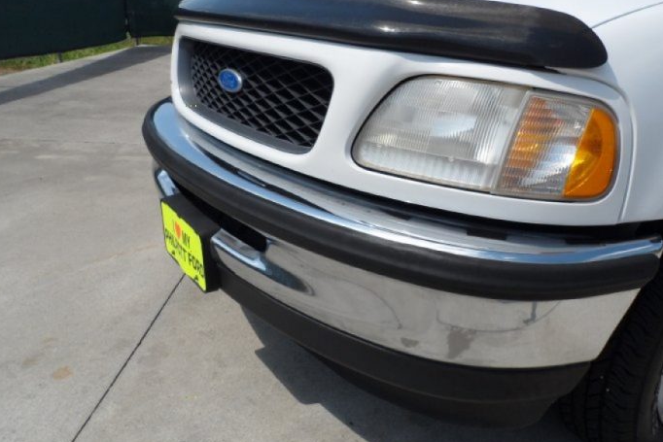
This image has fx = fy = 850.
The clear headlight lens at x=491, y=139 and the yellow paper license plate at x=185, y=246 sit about 0.79 m from each other.
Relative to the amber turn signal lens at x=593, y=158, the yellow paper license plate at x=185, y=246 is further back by 0.44 m.
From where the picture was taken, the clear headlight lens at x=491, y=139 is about 1.50 m away.
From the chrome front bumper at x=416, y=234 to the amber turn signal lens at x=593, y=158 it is 0.33 m.
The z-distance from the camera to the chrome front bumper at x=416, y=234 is 1.49 m.
